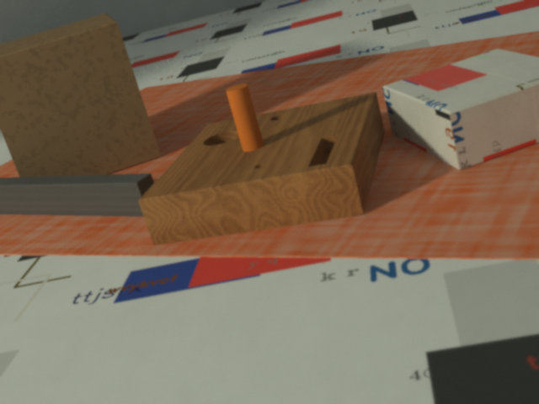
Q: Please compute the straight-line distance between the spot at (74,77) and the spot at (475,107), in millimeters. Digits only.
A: 211
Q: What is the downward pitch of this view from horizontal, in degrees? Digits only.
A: 21
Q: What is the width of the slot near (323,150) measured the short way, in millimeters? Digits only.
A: 7
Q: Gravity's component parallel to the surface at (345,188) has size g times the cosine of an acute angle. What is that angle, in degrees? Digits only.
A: 0
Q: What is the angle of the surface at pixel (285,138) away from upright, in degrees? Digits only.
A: 90
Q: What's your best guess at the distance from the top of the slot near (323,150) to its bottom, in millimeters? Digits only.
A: 7
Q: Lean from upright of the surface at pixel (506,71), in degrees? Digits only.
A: 90
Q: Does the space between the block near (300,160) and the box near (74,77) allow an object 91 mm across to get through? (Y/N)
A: N
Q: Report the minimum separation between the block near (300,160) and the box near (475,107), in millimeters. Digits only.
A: 4
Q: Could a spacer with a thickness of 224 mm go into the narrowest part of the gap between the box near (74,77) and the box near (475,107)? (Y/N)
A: N
